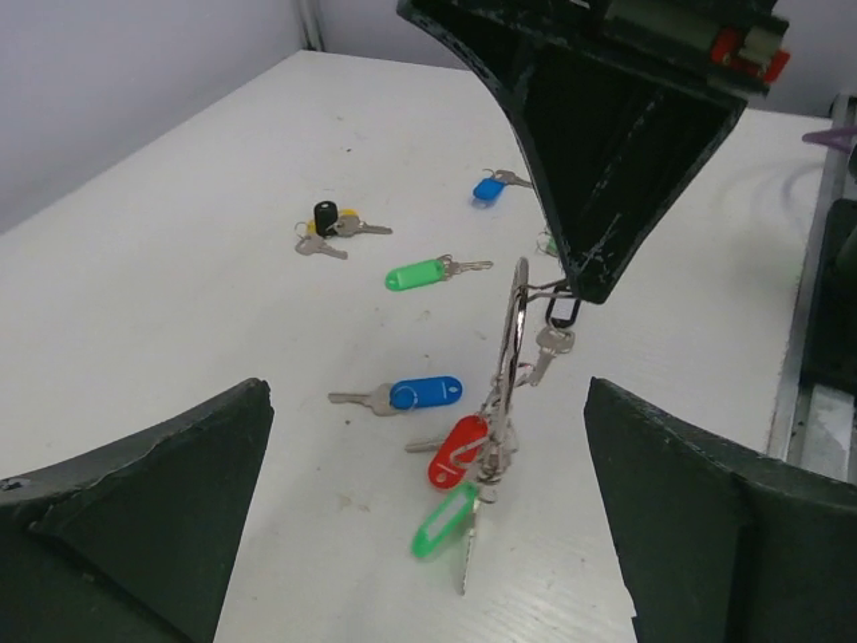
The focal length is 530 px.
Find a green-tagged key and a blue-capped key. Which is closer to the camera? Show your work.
Green-tagged key: at (457, 505), depth: about 28.2 cm
Blue-capped key: at (430, 391), depth: about 34.8 cm
Compare the depths: 28.2 < 34.8
Answer: green-tagged key
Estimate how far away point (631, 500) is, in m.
0.116
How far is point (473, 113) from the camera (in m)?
0.604
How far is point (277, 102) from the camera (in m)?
0.684
